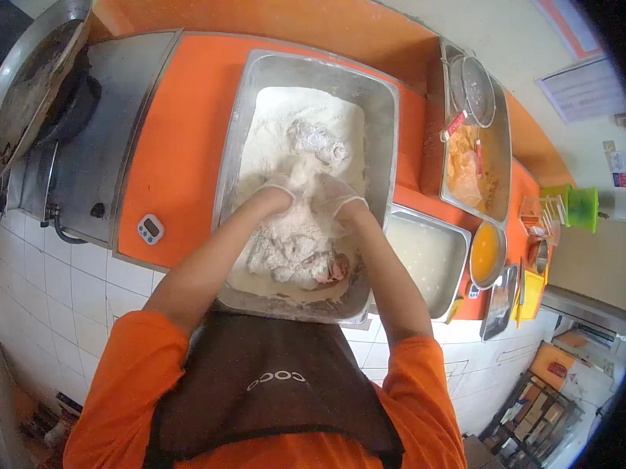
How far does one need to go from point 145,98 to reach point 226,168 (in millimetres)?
381

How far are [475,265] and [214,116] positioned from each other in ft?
3.149

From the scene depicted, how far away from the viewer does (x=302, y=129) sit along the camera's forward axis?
0.497 metres

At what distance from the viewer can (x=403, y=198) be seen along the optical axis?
2.097 feet

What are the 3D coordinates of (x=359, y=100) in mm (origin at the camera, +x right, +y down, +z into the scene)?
(126, -336, 531)

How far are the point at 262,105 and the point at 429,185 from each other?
0.510 metres

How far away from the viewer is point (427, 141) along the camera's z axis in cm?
63.1

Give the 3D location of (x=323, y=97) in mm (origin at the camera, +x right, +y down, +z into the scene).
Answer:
(35, -348, 540)

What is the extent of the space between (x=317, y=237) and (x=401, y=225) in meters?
0.231

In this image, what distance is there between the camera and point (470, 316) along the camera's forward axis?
0.738m

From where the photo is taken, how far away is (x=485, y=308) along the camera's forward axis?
0.765 m

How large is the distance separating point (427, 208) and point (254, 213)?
0.501 metres

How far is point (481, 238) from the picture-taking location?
69.7cm

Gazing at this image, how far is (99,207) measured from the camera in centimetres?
43.7

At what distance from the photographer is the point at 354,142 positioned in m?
0.576

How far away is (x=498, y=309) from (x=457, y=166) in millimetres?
655

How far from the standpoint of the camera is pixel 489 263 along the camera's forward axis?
734 millimetres

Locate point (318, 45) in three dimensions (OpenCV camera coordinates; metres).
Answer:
(0.046, -0.680, 0.669)
